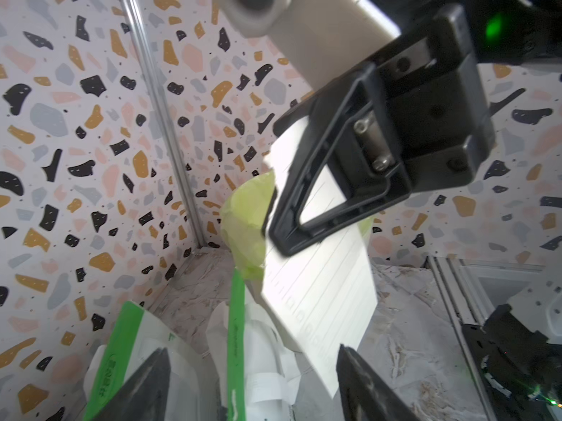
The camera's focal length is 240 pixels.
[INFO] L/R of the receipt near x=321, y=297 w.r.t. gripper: Right.
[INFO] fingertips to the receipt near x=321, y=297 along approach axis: 1.4 inches.
